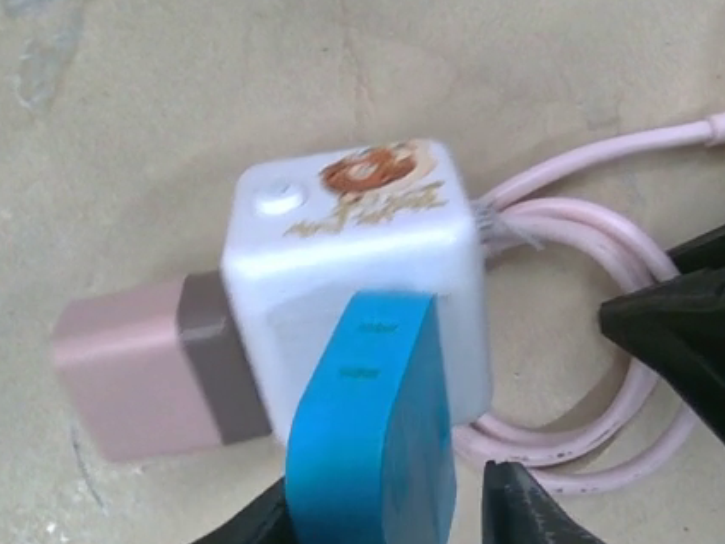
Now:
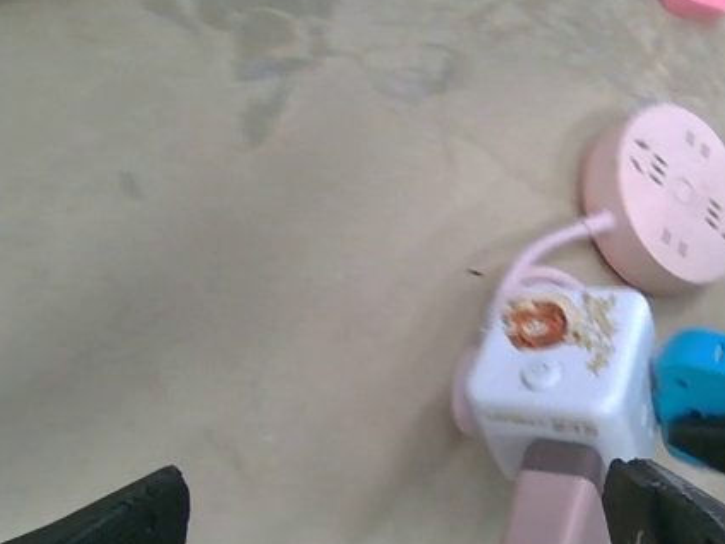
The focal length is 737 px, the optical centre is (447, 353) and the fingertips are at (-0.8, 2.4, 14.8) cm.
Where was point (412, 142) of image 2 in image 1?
[296, 53]
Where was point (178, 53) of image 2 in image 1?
out of view
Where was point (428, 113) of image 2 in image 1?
[318, 3]
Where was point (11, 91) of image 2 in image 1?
out of view
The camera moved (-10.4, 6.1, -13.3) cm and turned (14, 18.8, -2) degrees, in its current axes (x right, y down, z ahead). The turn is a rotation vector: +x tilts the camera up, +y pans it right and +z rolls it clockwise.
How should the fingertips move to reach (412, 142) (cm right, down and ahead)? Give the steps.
Match in image 1: (296, 53)
Lens distortion: small
Corrected for the turn = (296, 53) rotated by (-14, -18.8, 2) degrees = (45, 215)
Parallax in x = 45 - 412 = -367 px
Pixels from centre = 45 - 447 = -402 px
Depth = (focal length × move right - pixels from centre × move ahead) / parallax = (737 × (-10.4) - (-402) × (-13.3)) / (-367) = (-7664.8 - 5346.6) / (-367) = -13011.4 / (-367) = 35.5 cm
Right of the camera = (x - centre x) × depth / focal length = (412 - 447) × 35.5 / 737 = -1.7 cm
Down from the camera = (y - centre y) × depth / focal length = (142 - 353) × 35.5 / 737 = -10.2 cm
From the fingertips = (right, down, depth) - fingertips = (-1.7, -10.2, 35.5) - (-0.8, 2.4, 14.8) = (-0.9, -12.6, 20.7) cm
Between the fingers? no
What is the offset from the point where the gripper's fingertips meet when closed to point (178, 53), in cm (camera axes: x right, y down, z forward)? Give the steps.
Match in image 1: out of view, so can't triangulate
Depth ≈ 30.2 cm
Right of the camera = (x - centre x) × depth / focal length = (178 - 447) × 30.2 / 737 = -11.0 cm
Down from the camera = (y - centre y) × depth / focal length = (53 - 353) × 30.2 / 737 = -12.3 cm
From the fingertips = (right, down, depth) - fingertips = (-11.0, -12.3, 30.2) - (-0.8, 2.4, 14.8) = (-10.2, -14.7, 15.4) cm
Between the fingers? no
